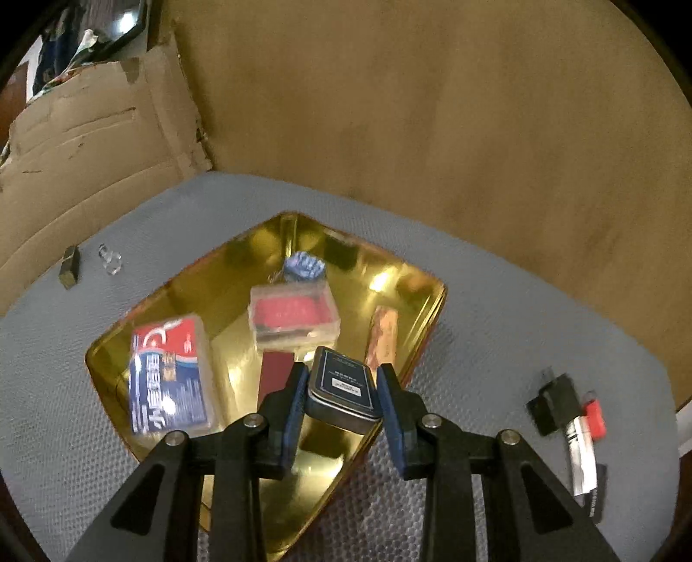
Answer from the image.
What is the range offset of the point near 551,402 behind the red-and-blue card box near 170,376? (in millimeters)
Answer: Roughly 36 millimetres
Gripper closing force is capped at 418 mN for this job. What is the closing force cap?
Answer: The closing force is capped at 418 mN.
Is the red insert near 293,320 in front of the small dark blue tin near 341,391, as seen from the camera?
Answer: No
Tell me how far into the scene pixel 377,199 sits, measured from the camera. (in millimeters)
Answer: Roughly 363 millimetres
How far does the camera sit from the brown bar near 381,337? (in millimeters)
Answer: Roughly 196 millimetres
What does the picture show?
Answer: A two-fingered gripper is holding a small dark tin over a gold tray of assorted small items.
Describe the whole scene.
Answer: A gripper with two dark fingers holds a small dark tin over a shiny gold tray on a grey textured surface. The tray also holds a blue, red and white package, a clear case with something red inside, and a few other small items. More small objects lie on the surface to the left and right, with cardboard and a brown panel behind.
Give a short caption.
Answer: Gripper holding tin over gold tray
